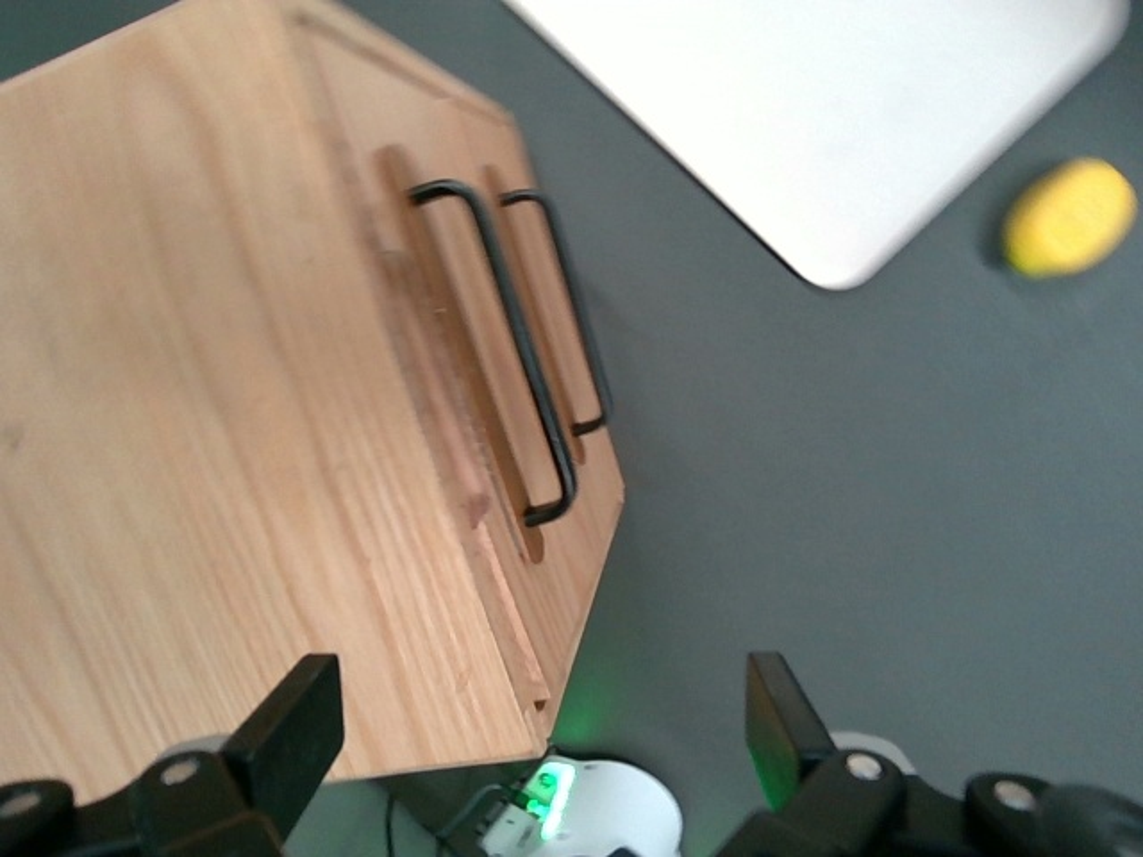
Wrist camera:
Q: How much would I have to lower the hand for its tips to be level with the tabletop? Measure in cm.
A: 45.7
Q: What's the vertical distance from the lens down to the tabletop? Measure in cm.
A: 58.8
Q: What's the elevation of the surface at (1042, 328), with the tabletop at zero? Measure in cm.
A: 0.0
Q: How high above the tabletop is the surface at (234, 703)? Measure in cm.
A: 33.6
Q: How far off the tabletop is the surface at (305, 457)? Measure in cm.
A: 33.6
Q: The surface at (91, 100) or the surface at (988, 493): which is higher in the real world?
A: surface at (91, 100)
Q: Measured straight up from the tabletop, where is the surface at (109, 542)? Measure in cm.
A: 33.5
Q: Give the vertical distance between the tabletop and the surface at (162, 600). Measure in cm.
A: 33.5
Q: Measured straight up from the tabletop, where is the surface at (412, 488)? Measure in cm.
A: 33.5
